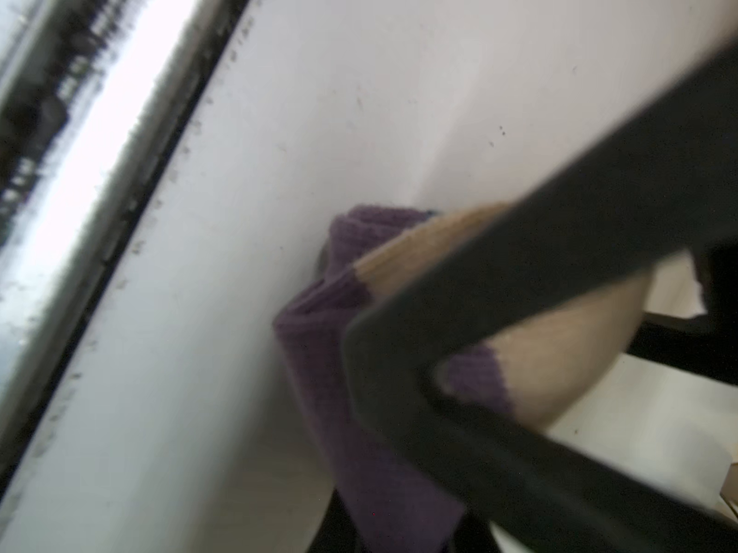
Question: depth of pixel (250,314)
Answer in a sentence.
Answer: Along the camera's viewing axis, pixel (250,314) is 84 mm out.

Question: depth of pixel (307,116)
Answer in a sentence.
Answer: Along the camera's viewing axis, pixel (307,116) is 79 mm out.

Question: depth of pixel (85,327)
Answer in a sentence.
Answer: Along the camera's viewing axis, pixel (85,327) is 72 mm out.

